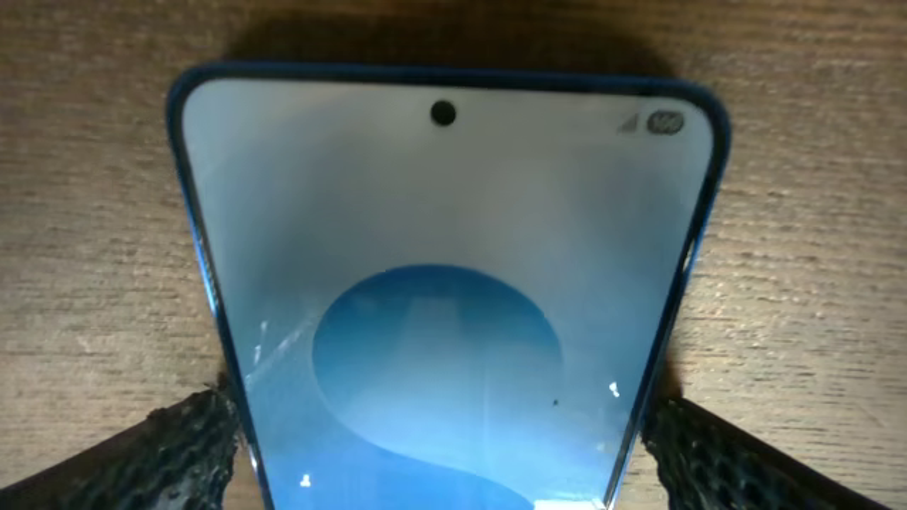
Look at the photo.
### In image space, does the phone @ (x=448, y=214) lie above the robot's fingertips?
yes

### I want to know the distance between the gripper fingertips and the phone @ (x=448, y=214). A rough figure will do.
2 inches

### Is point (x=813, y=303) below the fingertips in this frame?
no

